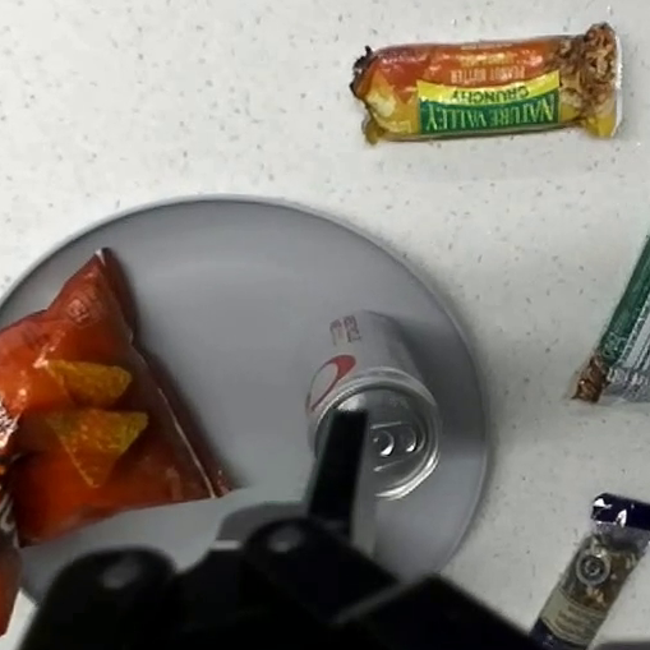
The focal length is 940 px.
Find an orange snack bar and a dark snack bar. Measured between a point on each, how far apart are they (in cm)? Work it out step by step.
Orange snack bar: pixel (484, 90), depth ≈ 43.8 cm
Dark snack bar: pixel (590, 576), depth ≈ 55.0 cm
Difference across the image ≈ 26.4 cm
Depth difference = 55.0 - 43.8 = 11.2 cm
Straight-line distance = √(difference across the image² + depth difference²) = √(26.4² + 11.2²) = 28.7 cm
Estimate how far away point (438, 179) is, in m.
0.467
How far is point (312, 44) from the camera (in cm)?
43.7
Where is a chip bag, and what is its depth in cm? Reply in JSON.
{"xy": [72, 424], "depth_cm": 42.5}
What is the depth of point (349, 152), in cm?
45.6
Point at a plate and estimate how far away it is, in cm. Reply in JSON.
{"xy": [238, 259], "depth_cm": 46.1}
